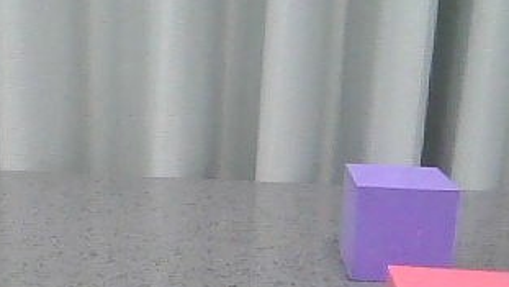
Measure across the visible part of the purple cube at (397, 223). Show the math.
Actual span: about 6.9 cm
Edges: (342, 220), (456, 227)
Span in the image = sqrt((456 - 342)^2 + (227 - 220)^2) = 114 px
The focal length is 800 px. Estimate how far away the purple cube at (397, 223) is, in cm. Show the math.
Distance from the camera = focal length * actual span / span in the image = 800 * 6.9 / 114 = 48.4 cm
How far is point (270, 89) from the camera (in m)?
0.703
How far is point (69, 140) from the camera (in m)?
0.747
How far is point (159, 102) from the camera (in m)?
0.710
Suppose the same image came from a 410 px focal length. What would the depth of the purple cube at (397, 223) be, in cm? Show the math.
Distance from the camera = focal length * actual span / span in the image = 410 * 6.9 / 114 = 24.8 cm
